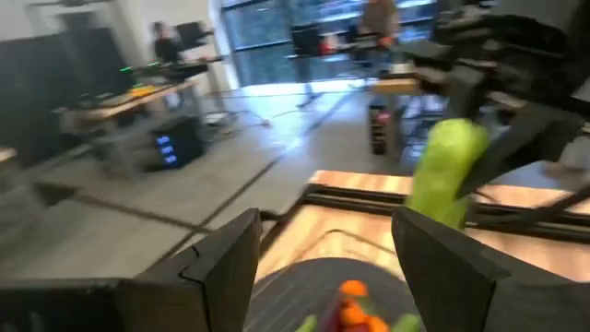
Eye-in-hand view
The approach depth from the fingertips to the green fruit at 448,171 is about 9 centimetres.
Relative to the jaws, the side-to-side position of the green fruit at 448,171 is 9 centimetres to the right.
